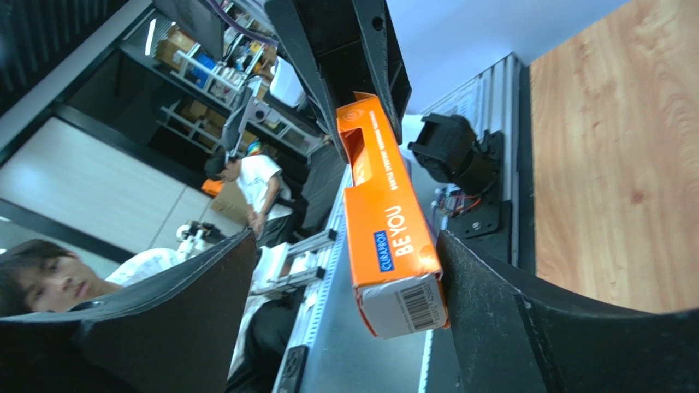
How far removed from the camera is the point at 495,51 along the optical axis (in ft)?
2.37

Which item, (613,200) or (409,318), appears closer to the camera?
(409,318)

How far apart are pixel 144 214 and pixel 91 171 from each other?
61.5cm

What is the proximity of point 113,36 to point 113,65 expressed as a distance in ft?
0.98

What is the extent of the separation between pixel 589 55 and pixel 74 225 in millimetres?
3869

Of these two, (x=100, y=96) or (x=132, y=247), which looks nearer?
(x=132, y=247)

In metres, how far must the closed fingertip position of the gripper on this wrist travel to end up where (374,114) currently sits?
0.10

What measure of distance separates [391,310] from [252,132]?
13.722 feet

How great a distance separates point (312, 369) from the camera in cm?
73.1

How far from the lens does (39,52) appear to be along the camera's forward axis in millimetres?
3127

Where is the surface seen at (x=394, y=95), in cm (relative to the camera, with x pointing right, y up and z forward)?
(3.7, 7.6, 26.9)

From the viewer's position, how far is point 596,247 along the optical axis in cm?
39.0

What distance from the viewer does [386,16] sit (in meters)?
0.24

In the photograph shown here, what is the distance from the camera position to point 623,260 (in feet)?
1.19

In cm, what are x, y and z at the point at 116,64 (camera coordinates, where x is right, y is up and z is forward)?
(-247.8, 141.7, 378.1)

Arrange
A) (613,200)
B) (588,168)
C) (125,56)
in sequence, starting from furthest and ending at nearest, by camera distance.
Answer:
(125,56), (588,168), (613,200)

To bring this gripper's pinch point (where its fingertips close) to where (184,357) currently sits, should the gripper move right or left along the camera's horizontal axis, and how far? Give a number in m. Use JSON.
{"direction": "left", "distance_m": 0.040}

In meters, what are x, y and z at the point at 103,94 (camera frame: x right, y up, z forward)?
(-2.537, 1.056, 3.662)

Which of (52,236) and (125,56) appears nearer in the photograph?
(52,236)

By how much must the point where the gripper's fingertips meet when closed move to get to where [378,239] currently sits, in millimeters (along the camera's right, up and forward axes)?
(14, 0, -10)

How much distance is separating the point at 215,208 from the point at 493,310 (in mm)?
3823

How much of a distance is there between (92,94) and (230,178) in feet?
6.89

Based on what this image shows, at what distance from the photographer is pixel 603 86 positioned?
489 mm

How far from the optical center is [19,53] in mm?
2952

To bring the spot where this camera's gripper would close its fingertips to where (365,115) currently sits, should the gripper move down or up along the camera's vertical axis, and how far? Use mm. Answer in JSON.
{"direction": "up", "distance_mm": 68}

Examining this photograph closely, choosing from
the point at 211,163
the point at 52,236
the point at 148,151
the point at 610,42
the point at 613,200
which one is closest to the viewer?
the point at 613,200

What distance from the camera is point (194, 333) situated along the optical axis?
9.3 cm
